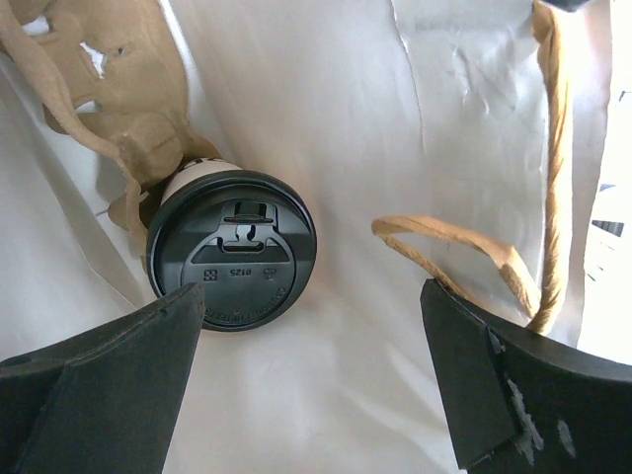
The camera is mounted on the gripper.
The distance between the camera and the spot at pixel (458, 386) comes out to 0.111 meters.
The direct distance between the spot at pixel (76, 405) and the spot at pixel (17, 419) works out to 0.014 meters.
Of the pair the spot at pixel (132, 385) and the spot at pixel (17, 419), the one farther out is the spot at pixel (132, 385).
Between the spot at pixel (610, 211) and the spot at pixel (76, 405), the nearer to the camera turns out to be the spot at pixel (76, 405).
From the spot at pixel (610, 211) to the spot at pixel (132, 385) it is 0.397 meters.
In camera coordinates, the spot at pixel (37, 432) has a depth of 0.061 meters.
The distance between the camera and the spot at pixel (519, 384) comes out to 0.077 meters.
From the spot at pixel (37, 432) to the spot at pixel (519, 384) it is 0.087 meters.
